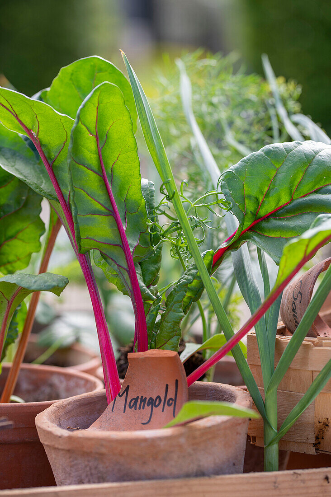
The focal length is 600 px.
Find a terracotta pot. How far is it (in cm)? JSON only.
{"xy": [144, 444], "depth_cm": 46.0}
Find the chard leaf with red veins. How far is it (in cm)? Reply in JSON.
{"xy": [110, 189], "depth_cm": 54.3}
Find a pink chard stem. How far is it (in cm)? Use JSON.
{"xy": [89, 279], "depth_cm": 60.5}
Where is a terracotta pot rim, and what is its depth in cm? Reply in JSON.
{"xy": [137, 433], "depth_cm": 46.3}
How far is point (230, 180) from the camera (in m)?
0.555
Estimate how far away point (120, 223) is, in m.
0.551
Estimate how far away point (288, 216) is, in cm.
56.3
